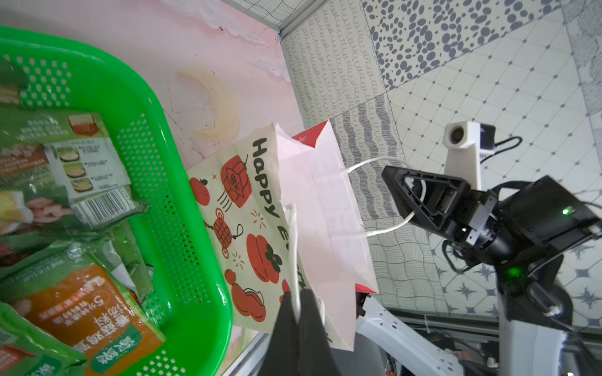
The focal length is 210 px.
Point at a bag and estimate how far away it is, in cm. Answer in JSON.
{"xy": [272, 171], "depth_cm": 16.8}
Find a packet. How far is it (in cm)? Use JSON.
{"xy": [59, 289], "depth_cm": 18.2}
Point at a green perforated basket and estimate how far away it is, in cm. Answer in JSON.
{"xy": [78, 79], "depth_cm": 23.3}
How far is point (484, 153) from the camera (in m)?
0.264
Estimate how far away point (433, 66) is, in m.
0.544
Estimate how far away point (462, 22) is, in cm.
49.8
